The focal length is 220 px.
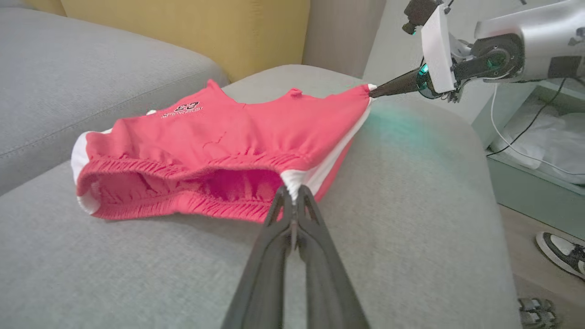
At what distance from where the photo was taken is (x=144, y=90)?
44.3cm

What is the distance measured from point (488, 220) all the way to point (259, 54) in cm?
62.9

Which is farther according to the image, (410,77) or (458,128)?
(458,128)

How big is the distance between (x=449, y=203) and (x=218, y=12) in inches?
26.62

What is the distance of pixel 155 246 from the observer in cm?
17.2

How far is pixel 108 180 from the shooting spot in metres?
0.180

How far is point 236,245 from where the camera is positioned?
0.178m

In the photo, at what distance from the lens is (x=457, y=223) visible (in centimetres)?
24.6

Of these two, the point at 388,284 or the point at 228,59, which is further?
the point at 228,59

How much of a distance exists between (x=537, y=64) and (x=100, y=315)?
0.429 meters

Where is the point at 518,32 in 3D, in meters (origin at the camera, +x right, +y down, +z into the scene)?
(0.228, -0.144, 0.208)

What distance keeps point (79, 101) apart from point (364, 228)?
1.639 feet

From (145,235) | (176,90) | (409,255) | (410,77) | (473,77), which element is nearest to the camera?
(145,235)

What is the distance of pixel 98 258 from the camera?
162mm

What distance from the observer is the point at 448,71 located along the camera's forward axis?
0.240 metres

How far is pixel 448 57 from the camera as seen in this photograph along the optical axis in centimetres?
23.8

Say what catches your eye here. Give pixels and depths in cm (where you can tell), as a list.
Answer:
- waistband [183, 175]
- shoe [564, 253]
- yellow cushion [183, 32]: 66.5 cm

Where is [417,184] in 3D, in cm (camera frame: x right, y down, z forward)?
(15.5, 1.2, 27.3)
